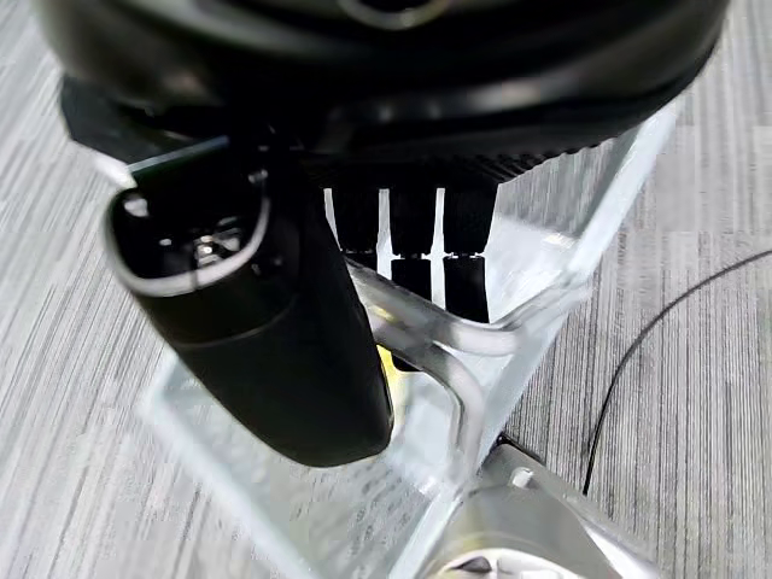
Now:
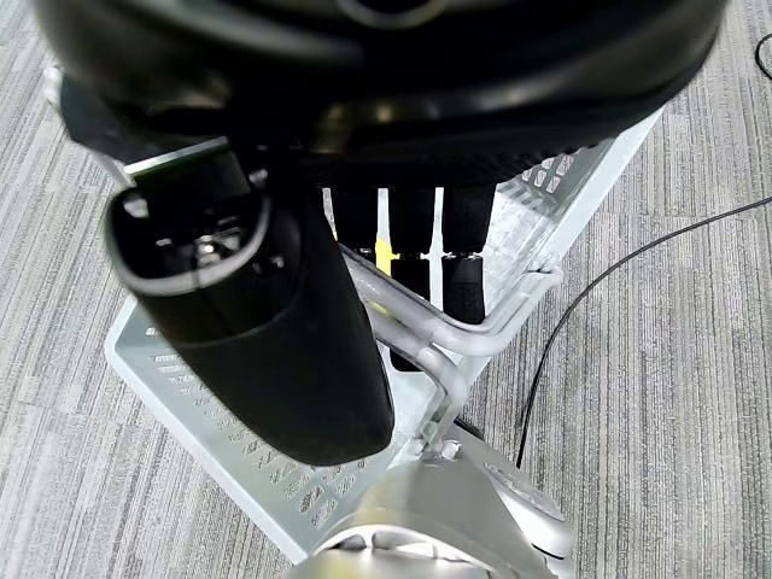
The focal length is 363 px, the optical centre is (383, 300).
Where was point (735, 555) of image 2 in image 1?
out of view
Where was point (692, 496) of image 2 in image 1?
out of view
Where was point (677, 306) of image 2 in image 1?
[766, 334]
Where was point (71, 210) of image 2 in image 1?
hidden
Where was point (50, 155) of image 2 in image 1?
hidden
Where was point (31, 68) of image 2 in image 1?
hidden
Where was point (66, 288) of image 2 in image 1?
hidden
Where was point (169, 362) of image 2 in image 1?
hidden
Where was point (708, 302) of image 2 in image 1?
out of view
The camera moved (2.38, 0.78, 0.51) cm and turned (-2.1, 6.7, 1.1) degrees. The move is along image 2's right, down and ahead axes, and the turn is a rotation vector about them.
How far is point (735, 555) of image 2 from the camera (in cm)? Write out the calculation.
Match in image 1: out of view, so can't triangulate
Depth ≈ 47.1 cm
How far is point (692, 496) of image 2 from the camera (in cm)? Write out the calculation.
Match in image 1: out of view, so can't triangulate
Depth ≈ 49.6 cm
